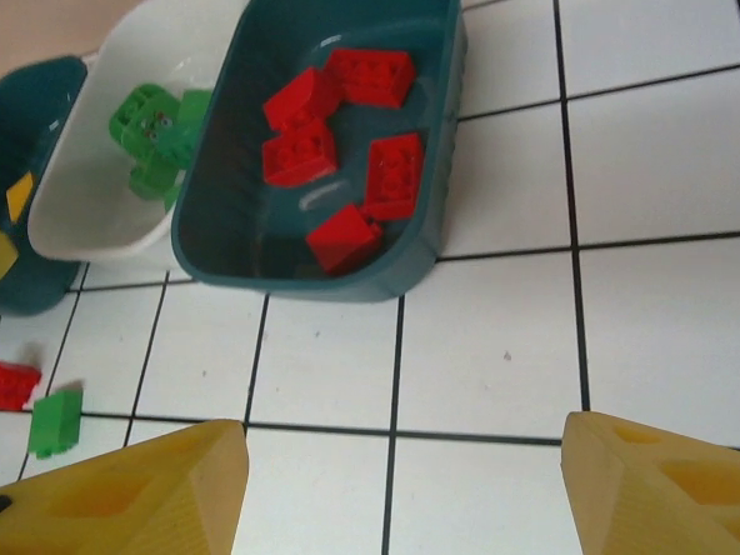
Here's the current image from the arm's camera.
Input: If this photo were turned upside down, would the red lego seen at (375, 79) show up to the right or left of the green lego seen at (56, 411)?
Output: left
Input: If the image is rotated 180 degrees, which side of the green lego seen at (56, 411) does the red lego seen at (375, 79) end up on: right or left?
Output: left
